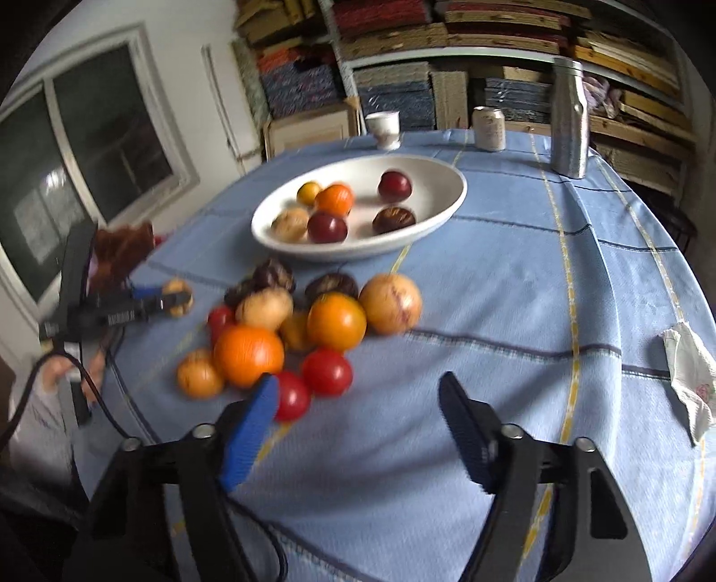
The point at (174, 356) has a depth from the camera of 8.7 inches.
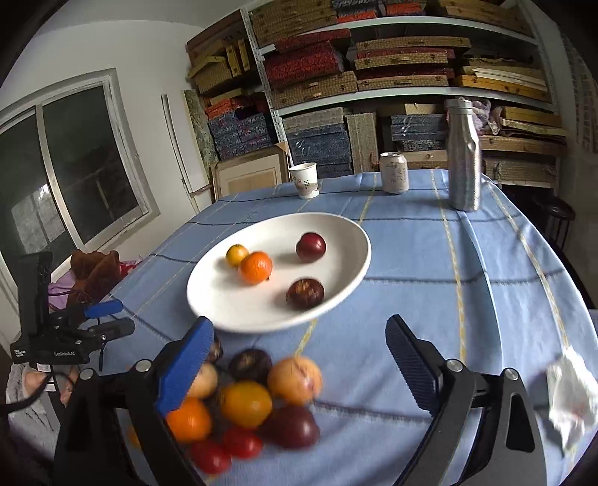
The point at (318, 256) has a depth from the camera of 12.4 inches.
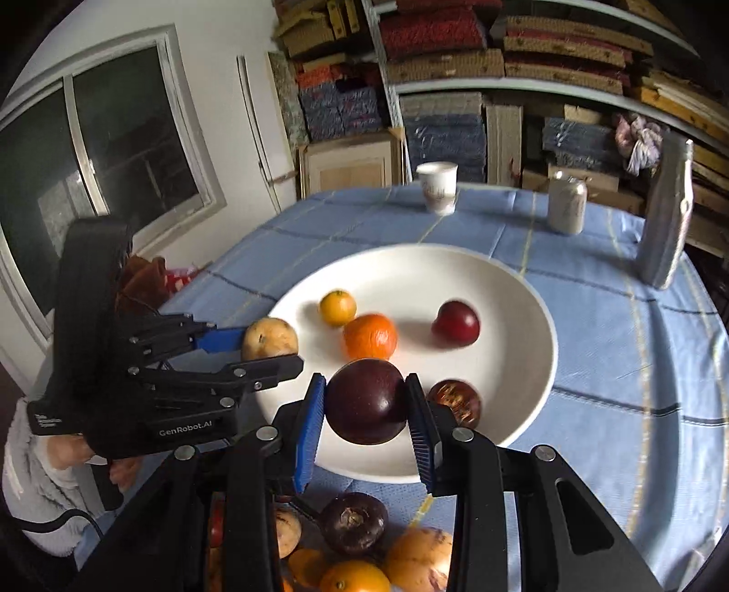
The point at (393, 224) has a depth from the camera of 18.5 inches.
